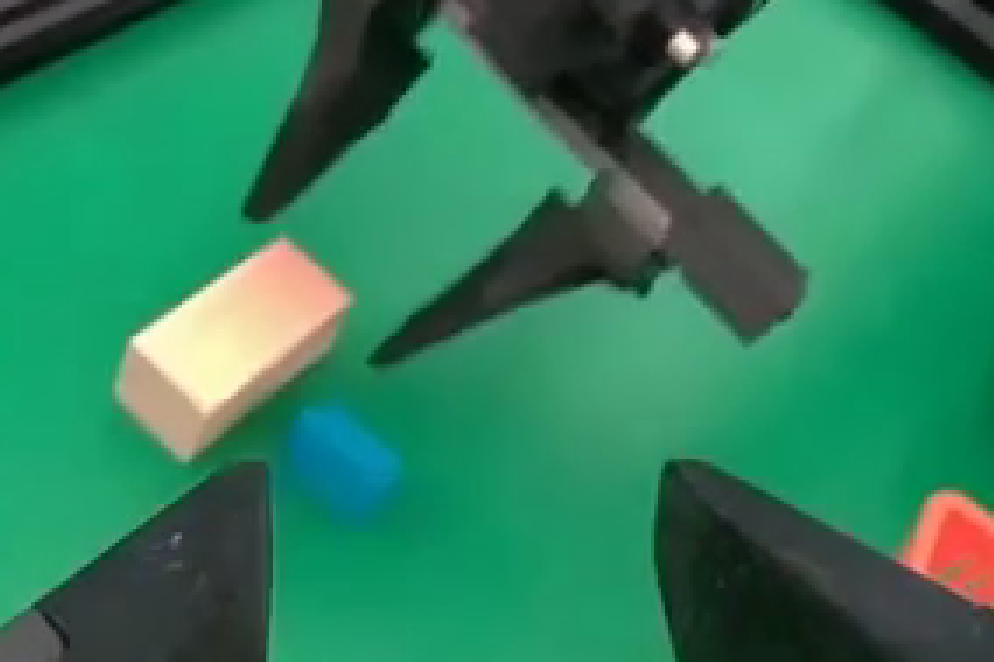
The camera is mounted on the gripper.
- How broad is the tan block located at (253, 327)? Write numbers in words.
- Thirty-five millimetres
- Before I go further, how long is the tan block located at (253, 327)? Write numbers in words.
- Sixty-seven millimetres
